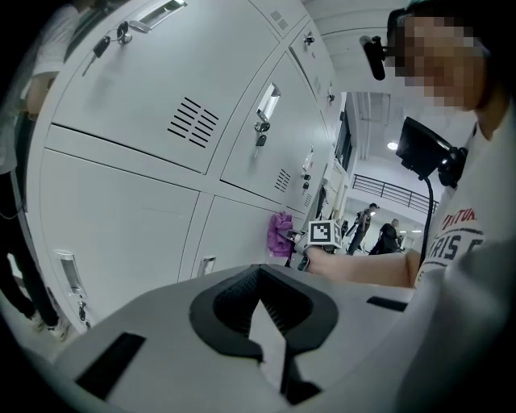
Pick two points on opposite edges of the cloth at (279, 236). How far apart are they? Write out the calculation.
True size ~ 15.0 cm
Edge pixels: (279, 213), (279, 256)
Size in the image = 256 - 213 = 43 px
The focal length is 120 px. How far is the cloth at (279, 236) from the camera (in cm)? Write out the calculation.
Depth = focal length * true size / size in the image = 120 * 15.0 / 43 = 41.9 cm
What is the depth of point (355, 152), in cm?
417.9
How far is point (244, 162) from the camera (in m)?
0.254
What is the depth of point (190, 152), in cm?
17.1
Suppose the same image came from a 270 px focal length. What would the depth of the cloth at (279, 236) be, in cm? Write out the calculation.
Depth = focal length * true size / size in the image = 270 * 15.0 / 43 = 94.2 cm
